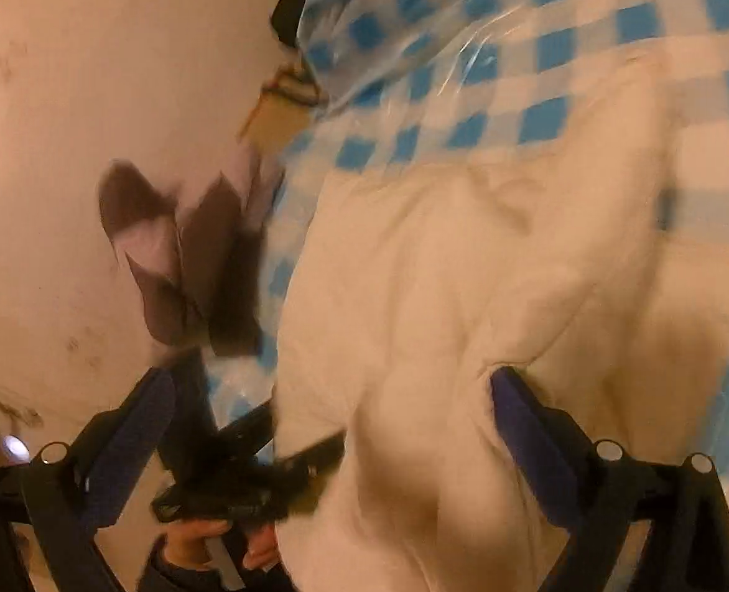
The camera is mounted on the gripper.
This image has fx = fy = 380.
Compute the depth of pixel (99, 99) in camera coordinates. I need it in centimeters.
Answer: 62.4 centimeters
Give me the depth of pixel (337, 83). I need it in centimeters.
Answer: 62.5 centimeters
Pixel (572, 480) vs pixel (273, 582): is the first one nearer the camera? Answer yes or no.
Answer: yes
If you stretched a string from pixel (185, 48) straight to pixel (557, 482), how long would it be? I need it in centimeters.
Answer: 97.6 centimeters
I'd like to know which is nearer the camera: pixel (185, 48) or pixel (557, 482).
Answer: pixel (557, 482)
